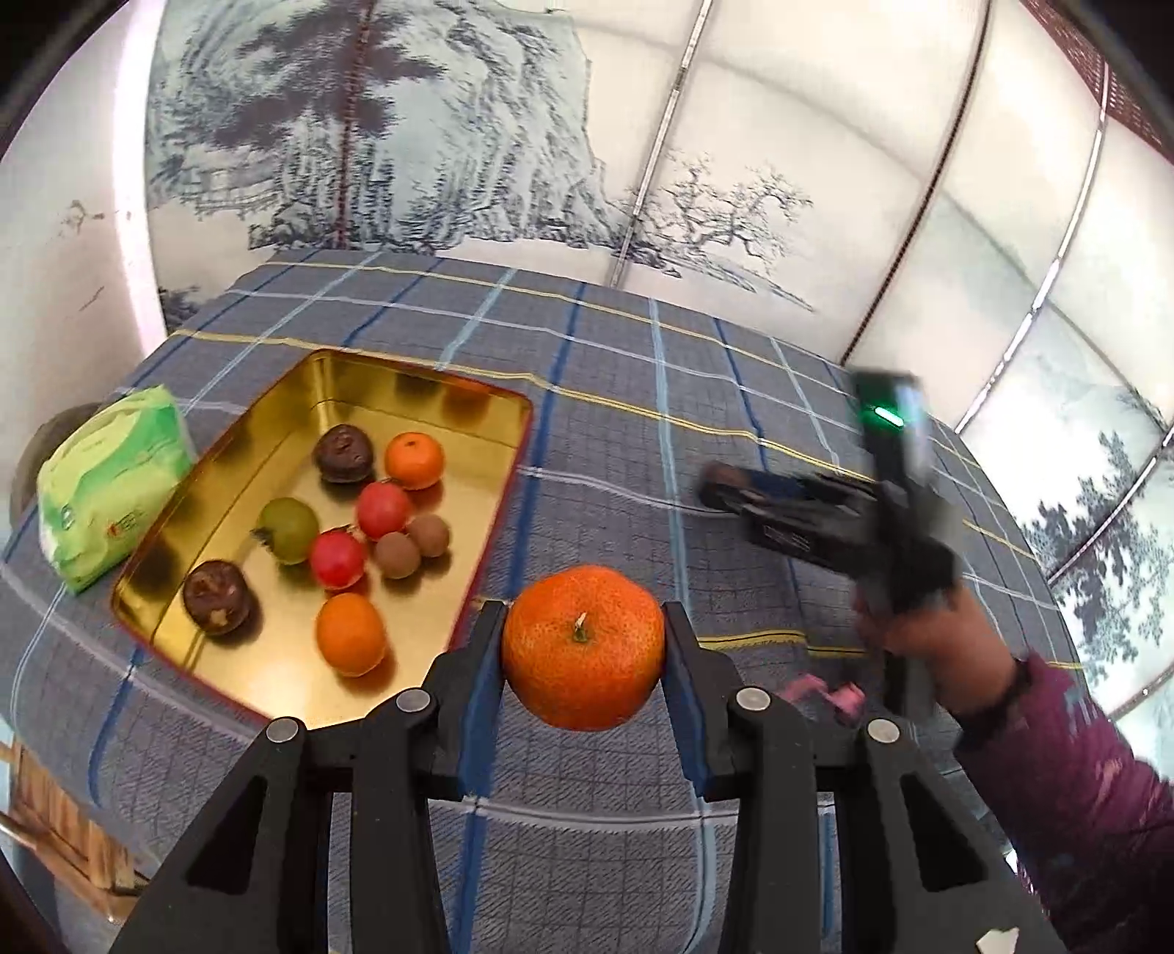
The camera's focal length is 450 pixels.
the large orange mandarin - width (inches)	1.5
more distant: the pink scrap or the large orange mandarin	pink scrap
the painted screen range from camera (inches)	19.6
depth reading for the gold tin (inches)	11.9
